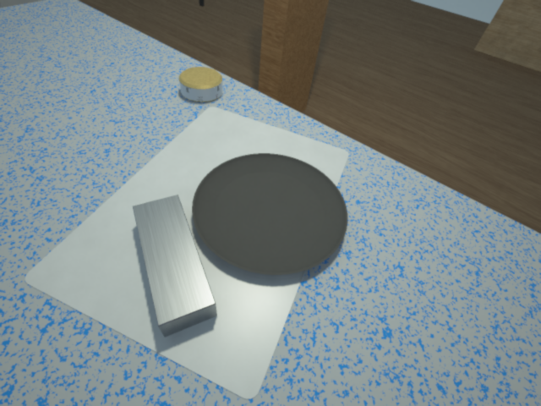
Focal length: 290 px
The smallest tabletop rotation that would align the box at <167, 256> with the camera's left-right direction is 65 degrees.
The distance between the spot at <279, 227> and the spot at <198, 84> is 34 cm.
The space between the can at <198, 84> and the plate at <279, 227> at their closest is 19 cm.
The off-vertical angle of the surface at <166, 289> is 90 degrees.
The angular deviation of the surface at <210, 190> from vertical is 67 degrees.
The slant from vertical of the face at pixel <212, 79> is 89 degrees.
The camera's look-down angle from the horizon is 49 degrees.
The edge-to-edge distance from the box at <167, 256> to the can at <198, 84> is 27 cm.
